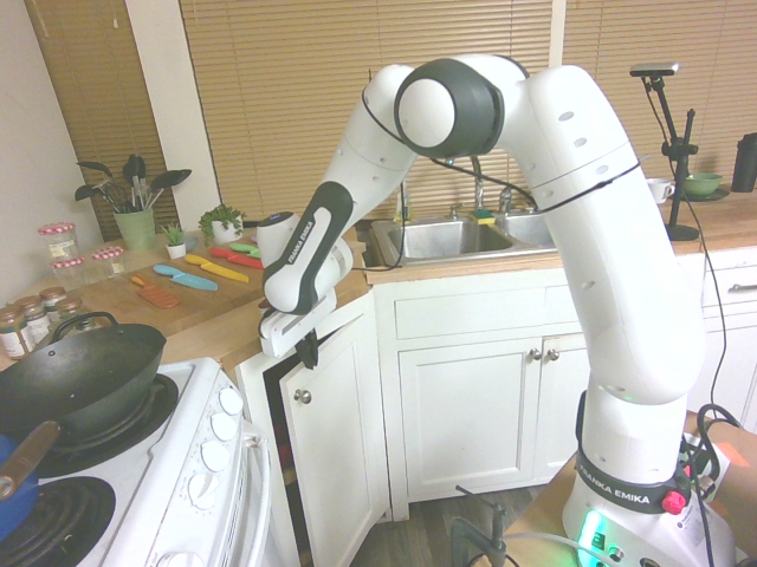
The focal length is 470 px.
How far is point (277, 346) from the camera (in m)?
0.895
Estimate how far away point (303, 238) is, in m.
0.698
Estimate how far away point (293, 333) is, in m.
0.927
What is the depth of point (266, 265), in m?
0.860
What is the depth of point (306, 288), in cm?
73.7
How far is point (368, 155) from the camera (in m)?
0.645
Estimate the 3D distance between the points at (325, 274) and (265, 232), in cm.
14.4
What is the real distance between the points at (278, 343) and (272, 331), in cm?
3.2
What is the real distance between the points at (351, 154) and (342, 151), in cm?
2.0
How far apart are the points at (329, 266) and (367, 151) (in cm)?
22.1
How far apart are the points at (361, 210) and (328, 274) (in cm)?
15.5
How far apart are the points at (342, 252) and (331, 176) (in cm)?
18.7
